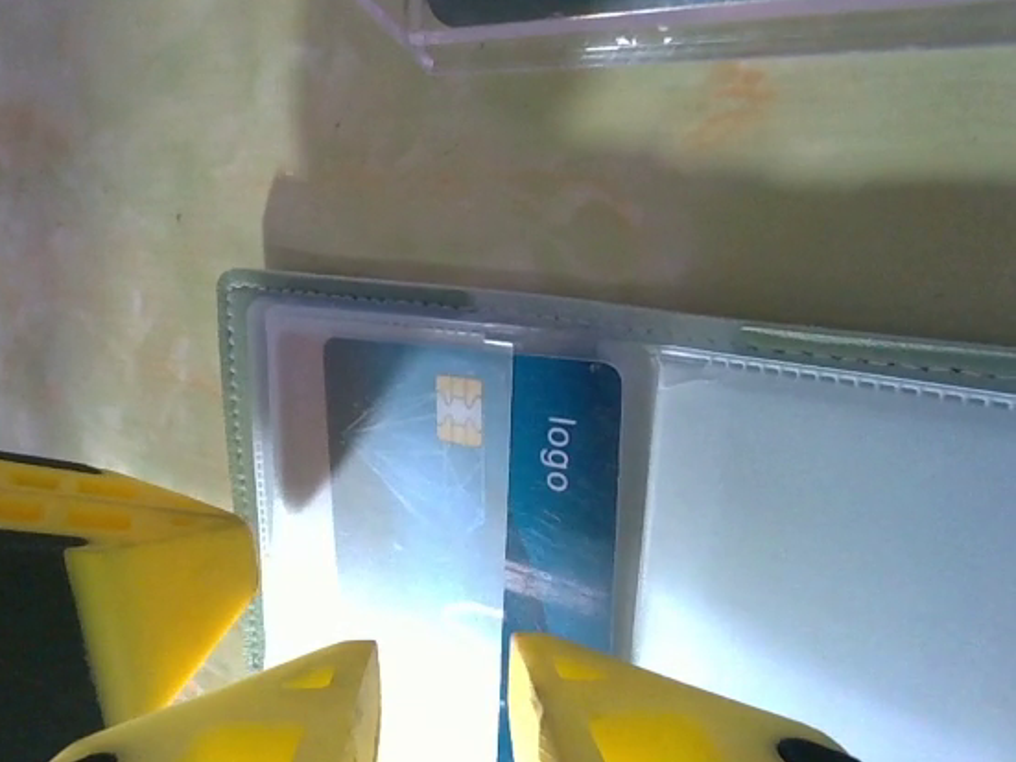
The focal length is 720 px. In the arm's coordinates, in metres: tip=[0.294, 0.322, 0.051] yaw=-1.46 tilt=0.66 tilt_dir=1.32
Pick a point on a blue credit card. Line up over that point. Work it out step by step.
Blue credit card: at (565, 482)
Spot straight below the gripper: (544, 587)
Offset right in the image ≈ 0.003 m
Offset up in the image ≈ 0.019 m
Image right, in the arm's axes = (cos(yaw), sin(yaw)) = (cos(-1.46), sin(-1.46)) = (0.111, -0.994)
Image up, in the arm's axes = (-sin(yaw), cos(yaw)) = (0.994, 0.111)
Move = offset right * image right + offset up * image up = 0.003 * (0.111, -0.994) + 0.019 * (0.994, 0.111) = (0.019, -0.001) m
Goal = tip + move = (0.294, 0.322) + (0.019, -0.001) = (0.313, 0.321) m
Length of the move = sqrt(0.019^2 + (-0.001)^2) = 0.019 m
Already lined up (within 0.02 m)? 0.019 < 0.02, so yes
